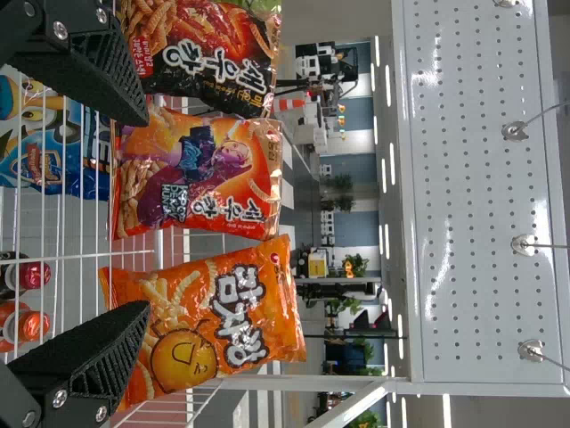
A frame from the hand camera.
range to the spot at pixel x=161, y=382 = 40.3 centimeters
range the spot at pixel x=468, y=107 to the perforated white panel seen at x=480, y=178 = 9.8 centimeters
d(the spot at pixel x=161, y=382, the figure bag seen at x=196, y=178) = 24.3 centimeters
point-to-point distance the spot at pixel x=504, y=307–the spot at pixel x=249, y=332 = 32.3 centimeters
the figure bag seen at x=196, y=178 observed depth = 43.1 centimeters
